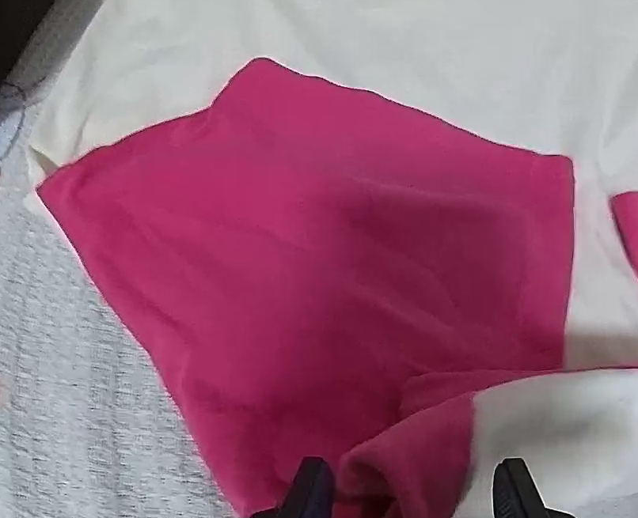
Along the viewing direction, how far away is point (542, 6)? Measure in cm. 29.8 cm
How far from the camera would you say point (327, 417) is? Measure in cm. 16.8 cm
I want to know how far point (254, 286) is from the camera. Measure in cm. 18.3 cm
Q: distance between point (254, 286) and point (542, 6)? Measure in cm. 29.3 cm
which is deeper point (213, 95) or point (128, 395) point (213, 95)
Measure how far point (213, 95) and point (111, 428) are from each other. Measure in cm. 15.2 cm
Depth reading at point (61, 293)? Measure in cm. 18.0 cm
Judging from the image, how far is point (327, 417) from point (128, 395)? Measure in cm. 7.5 cm
